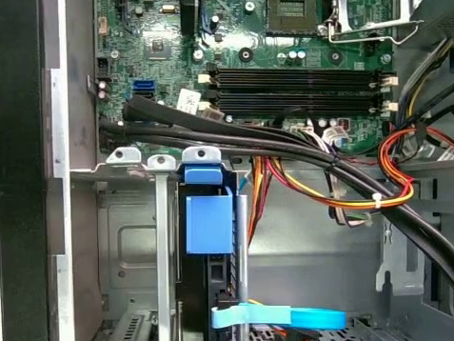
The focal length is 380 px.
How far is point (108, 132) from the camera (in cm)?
27.5
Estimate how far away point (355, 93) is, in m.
0.311
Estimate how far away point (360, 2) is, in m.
0.308
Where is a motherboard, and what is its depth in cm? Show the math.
Pixel: (206, 35)
Edge pixels: (96, 41), (390, 69)
Apparent size = √((390 − 96)² + (69 − 41)²) = 295 px
Actual size ≈ 24.2 cm
Distance from the camera = focal length × actual size / apparent size = 380 × 24.2 / 295 = 31.2 cm
